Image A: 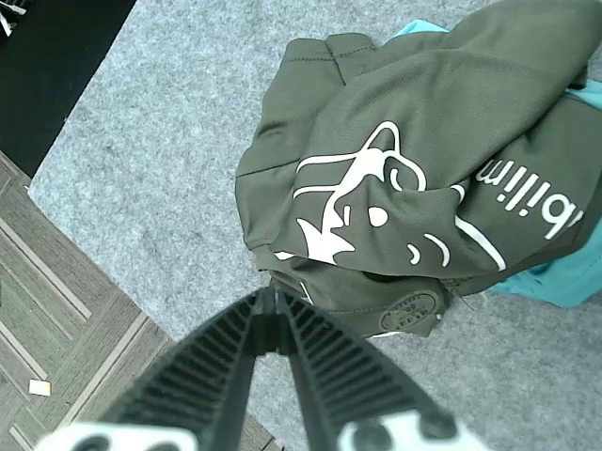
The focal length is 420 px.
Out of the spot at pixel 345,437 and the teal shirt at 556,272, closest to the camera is the spot at pixel 345,437.
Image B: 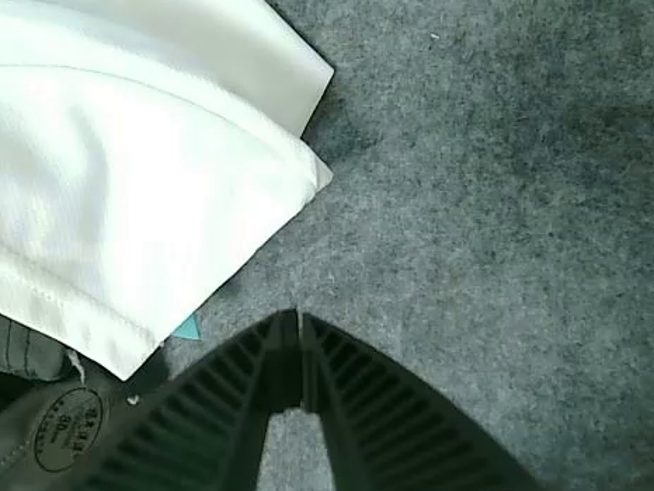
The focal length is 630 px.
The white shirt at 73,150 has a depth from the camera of 7.7 in.
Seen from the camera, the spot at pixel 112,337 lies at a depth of 8.7 in.
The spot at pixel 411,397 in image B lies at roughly 4.1 in from the camera.
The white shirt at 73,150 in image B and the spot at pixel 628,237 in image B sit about 7.7 in from each other.
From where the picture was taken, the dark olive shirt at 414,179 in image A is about 7.9 in away.
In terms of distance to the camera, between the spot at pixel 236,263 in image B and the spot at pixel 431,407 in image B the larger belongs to the spot at pixel 236,263 in image B.
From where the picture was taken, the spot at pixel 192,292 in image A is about 12.7 in away.
